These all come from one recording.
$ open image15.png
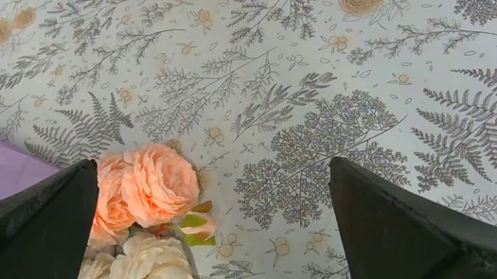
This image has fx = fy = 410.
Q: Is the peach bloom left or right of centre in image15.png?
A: left
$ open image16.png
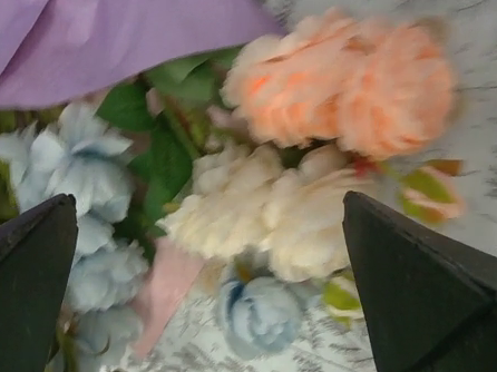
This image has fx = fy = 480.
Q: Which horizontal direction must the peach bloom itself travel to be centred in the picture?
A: left
